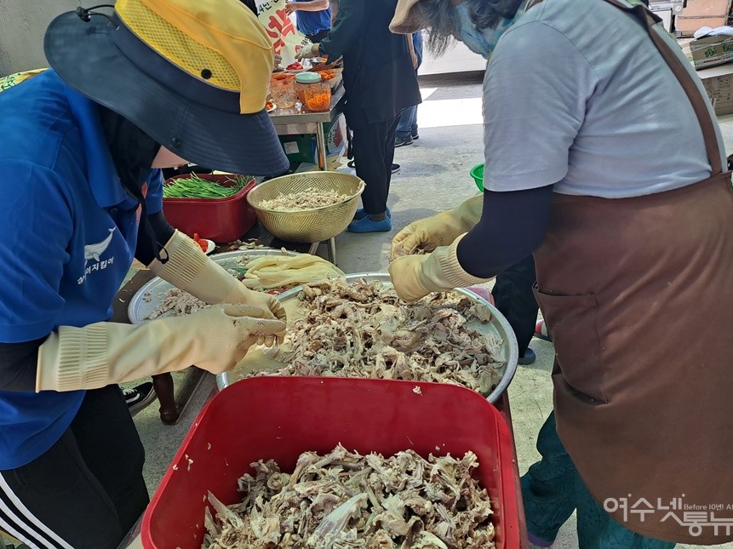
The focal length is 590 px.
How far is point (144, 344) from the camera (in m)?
0.868
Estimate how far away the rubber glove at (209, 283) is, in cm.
107.0
